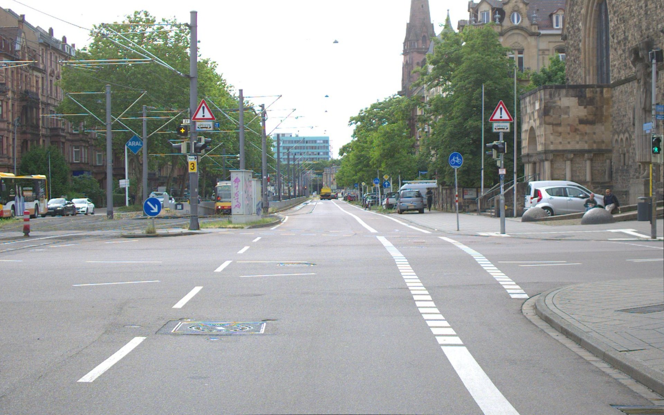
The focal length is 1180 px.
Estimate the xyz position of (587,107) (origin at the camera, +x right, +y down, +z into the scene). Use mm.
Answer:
(13573, -5042, 62411)

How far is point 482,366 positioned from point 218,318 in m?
4.43

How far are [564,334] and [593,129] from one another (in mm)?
50663

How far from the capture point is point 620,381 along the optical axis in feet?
33.4

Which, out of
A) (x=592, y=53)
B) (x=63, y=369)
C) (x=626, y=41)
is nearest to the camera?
(x=63, y=369)

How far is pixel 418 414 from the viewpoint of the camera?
865 centimetres

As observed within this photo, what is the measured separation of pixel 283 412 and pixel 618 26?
6069 centimetres

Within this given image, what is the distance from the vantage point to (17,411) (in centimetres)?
841

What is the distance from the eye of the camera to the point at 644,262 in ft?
78.8

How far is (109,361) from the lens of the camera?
35.6 feet

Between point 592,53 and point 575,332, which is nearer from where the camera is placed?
point 575,332

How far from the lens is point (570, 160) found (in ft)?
206

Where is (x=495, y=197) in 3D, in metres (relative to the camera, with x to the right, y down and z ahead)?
(9.66, -0.30, 68.97)

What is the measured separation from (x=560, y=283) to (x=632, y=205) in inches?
1358

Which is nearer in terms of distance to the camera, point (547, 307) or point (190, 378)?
point (190, 378)

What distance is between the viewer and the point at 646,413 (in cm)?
885

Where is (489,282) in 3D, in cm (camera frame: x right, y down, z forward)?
(257, 127, 1911)

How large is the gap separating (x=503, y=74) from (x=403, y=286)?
60927 millimetres

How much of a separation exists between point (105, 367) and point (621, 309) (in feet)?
22.6

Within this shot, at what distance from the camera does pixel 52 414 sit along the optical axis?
836 centimetres

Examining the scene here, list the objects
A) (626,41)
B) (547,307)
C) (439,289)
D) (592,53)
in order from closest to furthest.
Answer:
(547,307), (439,289), (626,41), (592,53)

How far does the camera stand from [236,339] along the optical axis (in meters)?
12.6

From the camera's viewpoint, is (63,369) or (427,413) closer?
(427,413)
